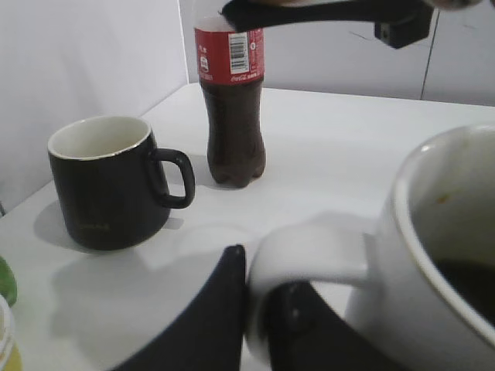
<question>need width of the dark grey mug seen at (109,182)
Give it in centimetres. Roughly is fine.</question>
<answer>11 centimetres</answer>
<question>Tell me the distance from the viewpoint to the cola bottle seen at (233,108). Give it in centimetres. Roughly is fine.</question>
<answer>35 centimetres</answer>
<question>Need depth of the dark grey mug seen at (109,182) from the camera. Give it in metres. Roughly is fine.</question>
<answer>0.29 metres</answer>
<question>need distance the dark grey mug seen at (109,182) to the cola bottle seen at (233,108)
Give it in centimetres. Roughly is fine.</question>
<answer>13 centimetres</answer>
